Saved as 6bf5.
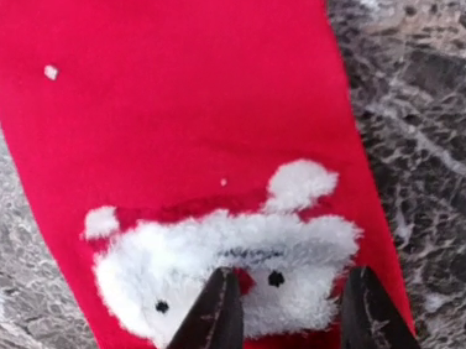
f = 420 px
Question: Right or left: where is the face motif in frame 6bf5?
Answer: left

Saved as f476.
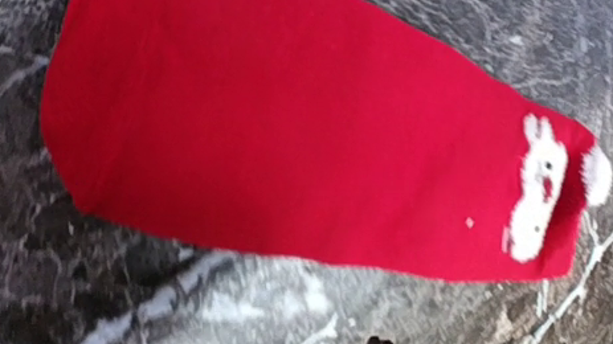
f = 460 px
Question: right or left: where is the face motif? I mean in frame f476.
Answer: right

